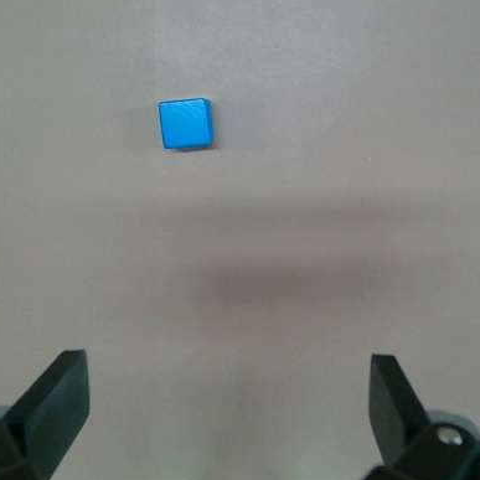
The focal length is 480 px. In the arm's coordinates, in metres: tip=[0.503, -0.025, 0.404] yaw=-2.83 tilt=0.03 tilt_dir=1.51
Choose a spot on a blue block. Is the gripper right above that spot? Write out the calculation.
Blue block: at (185, 119)
Spot straight below the gripper: (255, 191)
Offset right in the image ≈ -0.071 m
Offset up in the image ≈ 0.085 m
Image right, in the arm's axes = (cos(yaw), sin(yaw)) = (cos(-2.83), sin(-2.83)) = (-0.952, -0.307)
Image up, in the arm's axes = (-sin(yaw), cos(yaw)) = (0.307, -0.952)
Move = offset right × image right + offset up × image up = -0.071 × (-0.952, -0.307) + 0.085 × (0.307, -0.952) = (0.094, -0.059) m
New position = tip + move = (0.503, -0.025) + (0.094, -0.059) = (0.597, -0.084) m
Distance to move = √(0.094² + (-0.059)²) = 0.111 m
Lined up (within 0.02 m)? 0.111 ≥ 0.02, so no
